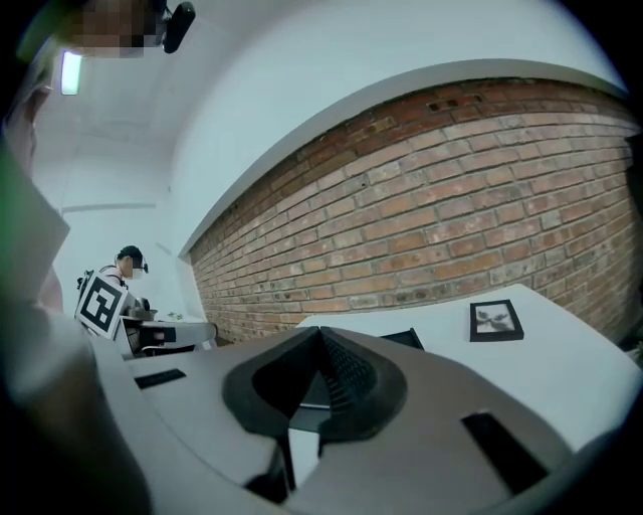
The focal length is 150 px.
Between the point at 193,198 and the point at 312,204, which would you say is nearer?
the point at 312,204

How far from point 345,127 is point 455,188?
0.439m

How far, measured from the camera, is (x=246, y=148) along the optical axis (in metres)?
0.537

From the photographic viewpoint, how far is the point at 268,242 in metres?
0.726

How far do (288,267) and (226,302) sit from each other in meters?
0.788

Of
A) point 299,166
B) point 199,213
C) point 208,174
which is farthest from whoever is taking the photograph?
point 199,213

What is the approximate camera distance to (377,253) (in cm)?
48.5

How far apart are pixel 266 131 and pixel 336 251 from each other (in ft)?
1.794

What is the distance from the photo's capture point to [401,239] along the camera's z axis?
0.442m

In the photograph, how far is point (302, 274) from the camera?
25.30 inches

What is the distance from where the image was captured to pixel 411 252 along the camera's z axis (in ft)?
1.415

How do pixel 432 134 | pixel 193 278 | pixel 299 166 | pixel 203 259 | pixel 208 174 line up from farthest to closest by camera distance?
pixel 193 278
pixel 203 259
pixel 208 174
pixel 299 166
pixel 432 134

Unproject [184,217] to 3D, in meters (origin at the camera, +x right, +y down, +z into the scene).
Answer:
(-1.256, -0.333, 1.060)

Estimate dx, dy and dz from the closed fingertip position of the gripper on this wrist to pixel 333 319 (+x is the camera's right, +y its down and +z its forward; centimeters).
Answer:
(4.2, 19.1, 43.8)

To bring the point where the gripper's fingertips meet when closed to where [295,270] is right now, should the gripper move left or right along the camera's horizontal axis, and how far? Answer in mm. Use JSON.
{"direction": "left", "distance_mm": 116}

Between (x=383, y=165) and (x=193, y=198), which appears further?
(x=193, y=198)

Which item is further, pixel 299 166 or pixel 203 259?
pixel 203 259

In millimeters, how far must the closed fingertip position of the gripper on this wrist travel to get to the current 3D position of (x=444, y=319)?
398

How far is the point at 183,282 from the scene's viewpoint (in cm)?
134.8

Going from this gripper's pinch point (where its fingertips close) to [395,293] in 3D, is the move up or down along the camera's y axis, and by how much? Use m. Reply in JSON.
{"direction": "down", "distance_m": 0.075}

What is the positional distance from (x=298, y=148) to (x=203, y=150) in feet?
2.637

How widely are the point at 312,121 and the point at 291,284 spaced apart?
647 millimetres

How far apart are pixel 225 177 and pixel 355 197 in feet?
2.123

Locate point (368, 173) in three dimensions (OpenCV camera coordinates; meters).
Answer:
(0.150, -0.273, 0.462)

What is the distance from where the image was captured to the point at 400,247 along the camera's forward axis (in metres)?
0.446

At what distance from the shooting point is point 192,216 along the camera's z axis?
0.933m

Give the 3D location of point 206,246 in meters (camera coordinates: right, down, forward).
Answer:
(-1.028, -0.068, 1.134)
